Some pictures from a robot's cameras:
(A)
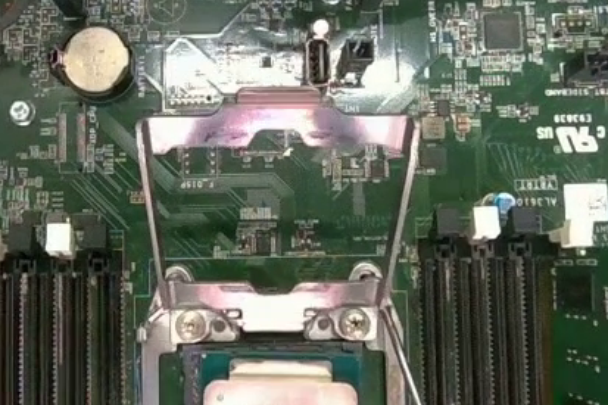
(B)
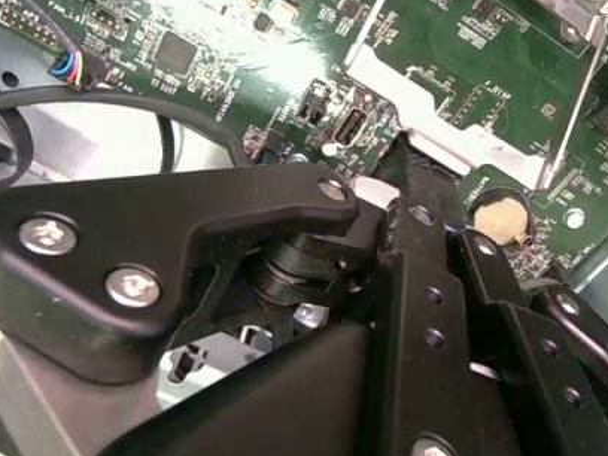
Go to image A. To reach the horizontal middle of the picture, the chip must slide left.
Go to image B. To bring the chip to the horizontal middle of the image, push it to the right.
